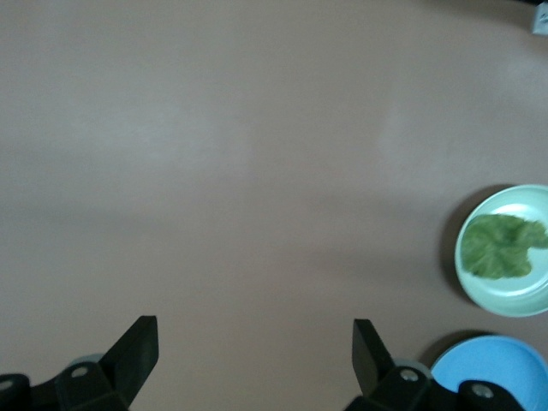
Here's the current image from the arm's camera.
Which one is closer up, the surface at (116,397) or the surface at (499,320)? surface at (116,397)
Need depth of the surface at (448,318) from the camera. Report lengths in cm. 52
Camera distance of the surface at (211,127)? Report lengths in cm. 49
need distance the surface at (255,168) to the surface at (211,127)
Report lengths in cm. 9
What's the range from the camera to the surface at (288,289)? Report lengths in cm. 52
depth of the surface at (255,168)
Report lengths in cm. 50
